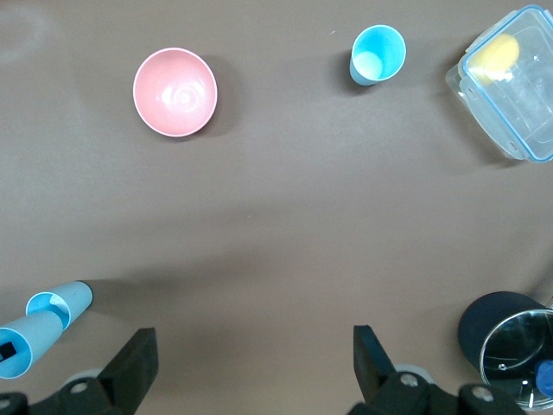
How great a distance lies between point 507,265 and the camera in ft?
1.931

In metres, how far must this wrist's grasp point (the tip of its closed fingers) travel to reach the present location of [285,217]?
0.433

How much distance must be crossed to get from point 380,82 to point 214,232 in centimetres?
38.3

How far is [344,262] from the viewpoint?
60.1cm

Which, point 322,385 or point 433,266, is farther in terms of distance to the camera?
point 322,385

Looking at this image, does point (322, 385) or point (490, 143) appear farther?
point (322, 385)

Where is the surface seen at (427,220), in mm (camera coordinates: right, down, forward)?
(260, 19, 582)

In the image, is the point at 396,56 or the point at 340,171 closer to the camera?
the point at 396,56

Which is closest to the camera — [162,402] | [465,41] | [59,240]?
[465,41]

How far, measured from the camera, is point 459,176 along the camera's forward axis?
0.568 m

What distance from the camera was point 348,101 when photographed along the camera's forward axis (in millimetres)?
558

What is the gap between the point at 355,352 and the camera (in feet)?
0.470

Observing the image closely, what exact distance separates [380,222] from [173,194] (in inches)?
14.59

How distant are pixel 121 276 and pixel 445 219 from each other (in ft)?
1.963

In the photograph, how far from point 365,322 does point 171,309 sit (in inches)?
14.38

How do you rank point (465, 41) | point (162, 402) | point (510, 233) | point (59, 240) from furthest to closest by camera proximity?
point (162, 402) > point (59, 240) > point (510, 233) > point (465, 41)

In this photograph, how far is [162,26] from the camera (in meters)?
0.553

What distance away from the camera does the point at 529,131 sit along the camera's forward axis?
50.0 cm

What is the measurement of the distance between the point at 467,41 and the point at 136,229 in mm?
648

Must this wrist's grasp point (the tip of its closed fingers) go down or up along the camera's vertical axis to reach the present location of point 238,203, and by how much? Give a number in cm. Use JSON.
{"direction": "up", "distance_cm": 6.9}

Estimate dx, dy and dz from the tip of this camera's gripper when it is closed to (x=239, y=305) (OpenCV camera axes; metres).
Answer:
(-0.062, 0.121, 0.459)

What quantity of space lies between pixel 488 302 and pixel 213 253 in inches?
19.38

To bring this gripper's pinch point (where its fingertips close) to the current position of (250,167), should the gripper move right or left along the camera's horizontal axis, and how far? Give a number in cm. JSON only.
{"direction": "left", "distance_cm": 3.9}

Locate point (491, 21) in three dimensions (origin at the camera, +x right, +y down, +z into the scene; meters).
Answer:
(0.340, -0.300, 0.530)

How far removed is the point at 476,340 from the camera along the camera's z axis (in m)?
0.549

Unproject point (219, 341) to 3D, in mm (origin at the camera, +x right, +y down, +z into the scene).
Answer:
(-112, 254, 636)

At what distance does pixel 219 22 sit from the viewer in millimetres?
548
